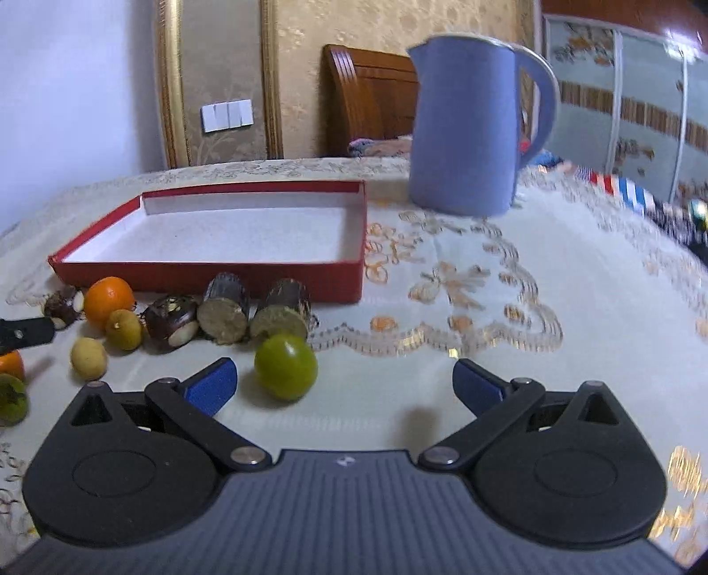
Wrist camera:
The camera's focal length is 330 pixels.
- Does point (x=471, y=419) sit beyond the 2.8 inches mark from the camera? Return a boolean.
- True
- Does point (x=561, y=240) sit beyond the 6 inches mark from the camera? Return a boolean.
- True
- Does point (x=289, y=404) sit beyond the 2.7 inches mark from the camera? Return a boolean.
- True
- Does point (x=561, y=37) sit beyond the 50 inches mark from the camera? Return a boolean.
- True
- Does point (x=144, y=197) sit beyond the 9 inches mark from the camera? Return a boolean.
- True
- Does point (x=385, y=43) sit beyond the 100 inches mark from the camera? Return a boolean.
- False
